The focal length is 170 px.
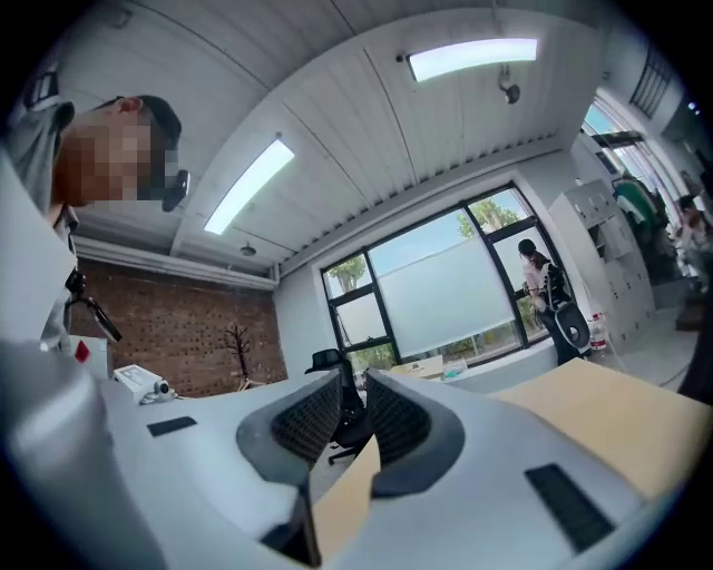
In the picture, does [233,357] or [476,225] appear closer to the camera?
[476,225]

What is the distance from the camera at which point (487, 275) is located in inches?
77.69

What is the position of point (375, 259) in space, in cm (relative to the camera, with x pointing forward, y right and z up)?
(276.2, 39.0, 51.6)

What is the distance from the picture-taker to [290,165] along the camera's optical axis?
145.0 cm

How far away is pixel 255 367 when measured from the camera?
8.207 ft

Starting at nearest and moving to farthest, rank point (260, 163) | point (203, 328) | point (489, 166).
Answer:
point (260, 163), point (489, 166), point (203, 328)

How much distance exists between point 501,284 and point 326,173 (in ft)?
8.519

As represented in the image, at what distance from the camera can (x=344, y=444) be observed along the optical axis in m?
1.175

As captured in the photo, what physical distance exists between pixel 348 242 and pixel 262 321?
215.4 cm

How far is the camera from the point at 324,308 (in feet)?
9.520

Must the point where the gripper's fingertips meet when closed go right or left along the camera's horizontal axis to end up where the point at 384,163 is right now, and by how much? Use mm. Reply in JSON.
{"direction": "right", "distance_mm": 387}

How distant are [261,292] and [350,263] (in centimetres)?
189.3

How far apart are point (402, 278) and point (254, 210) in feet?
7.412

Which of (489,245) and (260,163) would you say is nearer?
(260,163)

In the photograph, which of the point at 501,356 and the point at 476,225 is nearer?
the point at 501,356

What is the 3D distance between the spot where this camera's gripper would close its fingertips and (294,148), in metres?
1.914

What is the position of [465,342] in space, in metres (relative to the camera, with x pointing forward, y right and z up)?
(2.057, 1.561, -0.708)

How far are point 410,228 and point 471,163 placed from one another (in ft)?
4.380

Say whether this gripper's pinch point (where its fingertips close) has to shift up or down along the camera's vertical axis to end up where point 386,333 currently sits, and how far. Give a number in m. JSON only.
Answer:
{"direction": "down", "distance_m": 0.591}

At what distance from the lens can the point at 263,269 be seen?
10.733 ft

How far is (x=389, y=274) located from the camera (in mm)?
2634

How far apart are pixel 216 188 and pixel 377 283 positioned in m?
2.441

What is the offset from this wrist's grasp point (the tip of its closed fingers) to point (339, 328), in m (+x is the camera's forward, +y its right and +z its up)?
(2.792, -0.219, -0.601)

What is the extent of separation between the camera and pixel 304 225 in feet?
7.921

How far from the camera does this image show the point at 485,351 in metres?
1.919

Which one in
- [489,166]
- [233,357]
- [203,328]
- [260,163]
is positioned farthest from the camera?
[233,357]

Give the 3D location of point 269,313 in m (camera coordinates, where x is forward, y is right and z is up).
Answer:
(3.187, -1.657, -0.441)
